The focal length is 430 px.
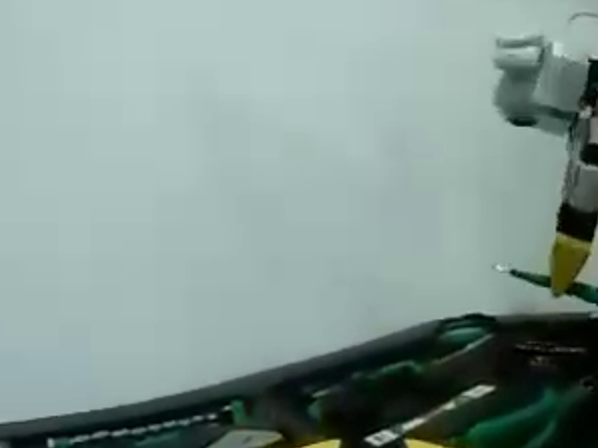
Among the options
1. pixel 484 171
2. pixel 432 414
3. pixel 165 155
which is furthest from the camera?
pixel 484 171

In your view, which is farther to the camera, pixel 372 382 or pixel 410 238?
pixel 410 238

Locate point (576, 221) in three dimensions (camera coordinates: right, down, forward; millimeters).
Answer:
(186, -4, 243)

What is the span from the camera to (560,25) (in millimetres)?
1112

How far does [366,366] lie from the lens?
0.412m

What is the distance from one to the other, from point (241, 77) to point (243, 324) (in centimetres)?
41.7

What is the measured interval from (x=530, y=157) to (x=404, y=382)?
2.755 ft

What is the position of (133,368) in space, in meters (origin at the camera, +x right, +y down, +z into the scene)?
(-0.255, 0.206, 0.577)

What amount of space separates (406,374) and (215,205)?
423 millimetres

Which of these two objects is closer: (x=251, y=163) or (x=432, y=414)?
(x=432, y=414)

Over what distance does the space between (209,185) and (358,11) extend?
0.502 metres

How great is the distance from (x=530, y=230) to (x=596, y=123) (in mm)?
762

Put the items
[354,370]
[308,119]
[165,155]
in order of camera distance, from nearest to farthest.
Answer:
[354,370], [165,155], [308,119]

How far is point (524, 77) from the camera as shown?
25.8 centimetres

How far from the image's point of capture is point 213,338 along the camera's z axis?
628 millimetres

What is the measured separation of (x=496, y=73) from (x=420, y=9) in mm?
256

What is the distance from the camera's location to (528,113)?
27.3 centimetres

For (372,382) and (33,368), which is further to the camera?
(33,368)

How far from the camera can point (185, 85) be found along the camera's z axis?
2.238ft

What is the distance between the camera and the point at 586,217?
0.238 m

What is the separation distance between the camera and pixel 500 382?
0.261 meters

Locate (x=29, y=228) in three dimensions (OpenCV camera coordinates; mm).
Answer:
(-414, -2, 550)

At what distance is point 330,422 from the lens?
0.873 ft
